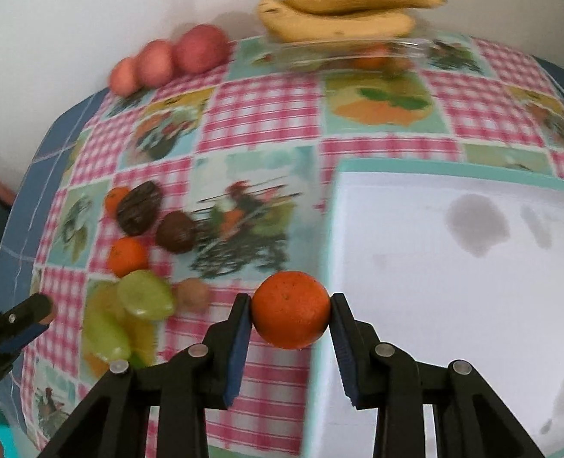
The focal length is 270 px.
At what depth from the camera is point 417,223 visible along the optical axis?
0.174m

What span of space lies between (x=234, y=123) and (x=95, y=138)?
0.865ft

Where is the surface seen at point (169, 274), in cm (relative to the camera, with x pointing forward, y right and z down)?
(20.8, -9.5, 3.8)

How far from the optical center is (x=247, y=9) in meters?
0.302

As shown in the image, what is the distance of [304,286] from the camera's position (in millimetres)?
107

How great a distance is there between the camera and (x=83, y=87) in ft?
1.355

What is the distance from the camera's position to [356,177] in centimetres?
18.6

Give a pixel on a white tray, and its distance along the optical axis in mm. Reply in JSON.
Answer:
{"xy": [462, 171], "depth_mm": 158}

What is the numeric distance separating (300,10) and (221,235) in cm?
25.3

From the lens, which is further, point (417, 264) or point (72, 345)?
point (72, 345)

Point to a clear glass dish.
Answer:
(414, 47)

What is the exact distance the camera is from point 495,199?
0.534 feet

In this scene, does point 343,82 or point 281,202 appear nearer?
point 281,202

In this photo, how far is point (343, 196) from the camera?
193 millimetres

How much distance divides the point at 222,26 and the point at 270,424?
50.4 centimetres

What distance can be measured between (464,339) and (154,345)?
23.5 centimetres

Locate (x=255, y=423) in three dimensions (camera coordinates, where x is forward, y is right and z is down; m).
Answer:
(0.148, -0.020, 0.135)

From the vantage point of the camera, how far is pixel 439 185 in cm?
17.4

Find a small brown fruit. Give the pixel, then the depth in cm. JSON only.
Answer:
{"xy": [193, 294], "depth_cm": 17.5}

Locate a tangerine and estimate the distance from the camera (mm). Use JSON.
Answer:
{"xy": [291, 309], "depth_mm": 102}

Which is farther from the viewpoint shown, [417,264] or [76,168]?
[76,168]
